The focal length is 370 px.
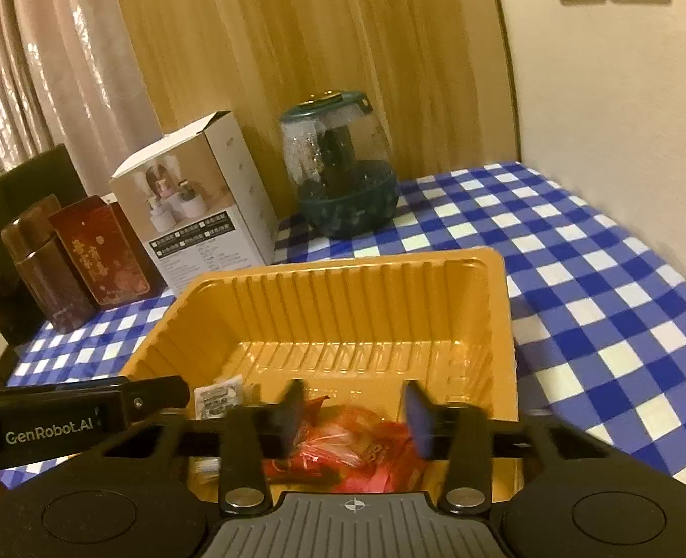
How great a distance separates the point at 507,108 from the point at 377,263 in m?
0.399

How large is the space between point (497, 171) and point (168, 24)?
20.37 inches

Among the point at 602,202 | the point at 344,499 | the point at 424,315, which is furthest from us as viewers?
the point at 602,202

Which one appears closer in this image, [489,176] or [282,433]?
[282,433]

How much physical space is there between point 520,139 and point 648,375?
0.442 metres

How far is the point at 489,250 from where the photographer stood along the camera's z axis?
0.821 feet

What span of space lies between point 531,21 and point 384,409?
491 millimetres

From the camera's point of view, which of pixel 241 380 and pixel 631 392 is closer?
pixel 631 392

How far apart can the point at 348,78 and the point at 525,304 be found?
1.209ft

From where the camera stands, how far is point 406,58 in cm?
44.9

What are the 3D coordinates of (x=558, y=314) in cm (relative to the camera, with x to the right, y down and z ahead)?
(17.4, 2.7, 26.9)

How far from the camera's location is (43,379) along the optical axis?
0.390m

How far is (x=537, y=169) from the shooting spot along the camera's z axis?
1.642 ft

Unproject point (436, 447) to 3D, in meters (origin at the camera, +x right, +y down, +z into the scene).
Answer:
(0.024, 0.044, 0.090)

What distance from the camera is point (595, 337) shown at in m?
0.237

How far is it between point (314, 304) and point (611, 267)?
278mm

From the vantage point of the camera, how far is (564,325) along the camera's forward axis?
10.14 inches

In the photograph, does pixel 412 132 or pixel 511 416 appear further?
pixel 412 132

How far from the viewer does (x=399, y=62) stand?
452mm

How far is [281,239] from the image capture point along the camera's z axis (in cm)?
50.6

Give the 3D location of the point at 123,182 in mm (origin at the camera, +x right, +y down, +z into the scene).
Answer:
(-248, -112, 364)

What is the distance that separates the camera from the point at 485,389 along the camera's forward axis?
18.6 centimetres

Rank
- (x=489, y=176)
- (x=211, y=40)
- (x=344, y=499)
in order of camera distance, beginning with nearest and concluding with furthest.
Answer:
(x=344, y=499), (x=211, y=40), (x=489, y=176)
